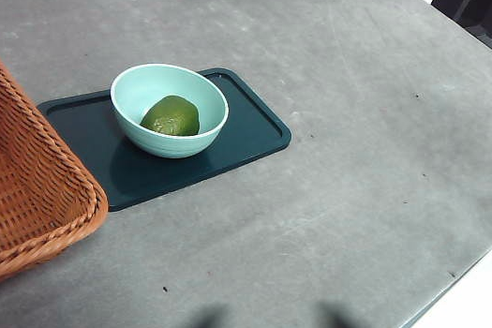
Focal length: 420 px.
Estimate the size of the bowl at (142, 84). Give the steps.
Real size ≈ 12.1 cm
Edge pixels: (112, 82), (216, 134)
Apparent size = sqrt((216 - 112)^2 + (134 - 82)^2) = 116 px
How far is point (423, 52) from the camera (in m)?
0.860
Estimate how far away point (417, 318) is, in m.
0.443
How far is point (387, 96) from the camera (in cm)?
71.4
